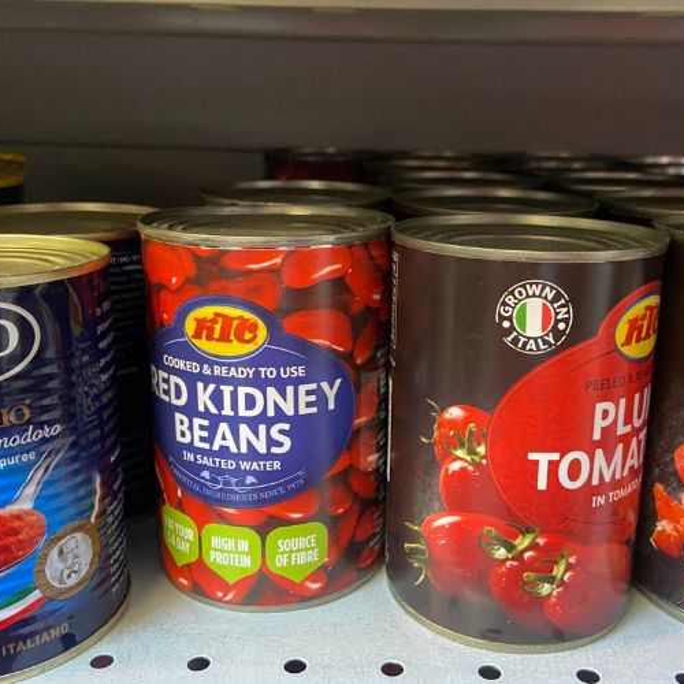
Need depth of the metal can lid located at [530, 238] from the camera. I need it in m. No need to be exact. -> 0.39 metres.
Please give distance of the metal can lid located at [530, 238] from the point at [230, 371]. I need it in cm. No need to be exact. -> 9 centimetres.
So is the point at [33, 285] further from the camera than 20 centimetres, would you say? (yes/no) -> Yes.
